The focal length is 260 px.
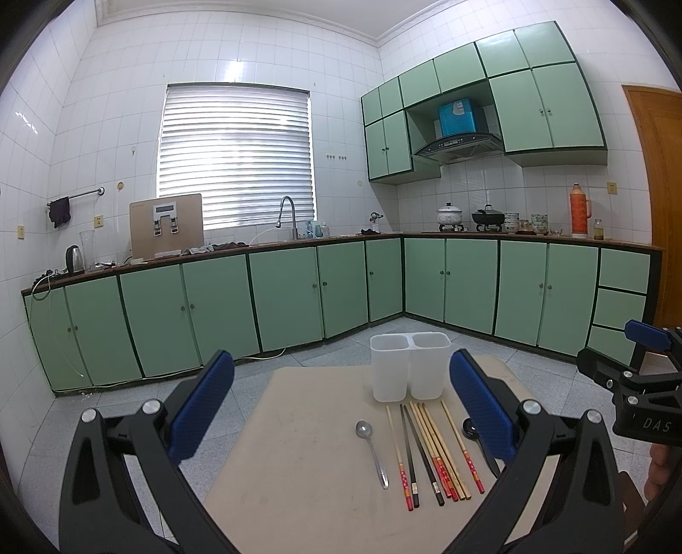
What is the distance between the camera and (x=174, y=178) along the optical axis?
1688 mm

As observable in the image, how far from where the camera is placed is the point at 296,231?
218.9 cm

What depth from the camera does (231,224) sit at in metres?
2.009

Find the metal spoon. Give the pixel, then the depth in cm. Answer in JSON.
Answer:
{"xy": [372, 450], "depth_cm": 34.8}

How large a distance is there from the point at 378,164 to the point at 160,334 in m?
2.459

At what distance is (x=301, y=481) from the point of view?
28.8 cm

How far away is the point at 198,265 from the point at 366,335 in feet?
4.461

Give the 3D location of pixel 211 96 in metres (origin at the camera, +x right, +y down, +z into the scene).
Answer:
(-1.175, -1.635, 1.701)

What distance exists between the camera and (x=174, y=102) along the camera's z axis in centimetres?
153.2

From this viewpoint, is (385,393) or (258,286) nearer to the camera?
(385,393)

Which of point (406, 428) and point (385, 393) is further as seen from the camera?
point (385, 393)

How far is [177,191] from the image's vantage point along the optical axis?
172.2cm

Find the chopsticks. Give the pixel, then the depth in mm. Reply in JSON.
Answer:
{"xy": [431, 452], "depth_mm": 321}

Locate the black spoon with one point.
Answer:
[471,427]

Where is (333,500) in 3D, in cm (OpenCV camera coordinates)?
(-1.3, 28.9, 25.4)

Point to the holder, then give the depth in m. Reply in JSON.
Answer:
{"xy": [410, 365], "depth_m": 0.455}

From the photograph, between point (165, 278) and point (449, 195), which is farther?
point (449, 195)

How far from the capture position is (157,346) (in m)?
1.308

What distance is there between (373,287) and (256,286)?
0.988 metres

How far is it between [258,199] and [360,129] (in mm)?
1424

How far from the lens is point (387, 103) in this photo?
2.209 metres
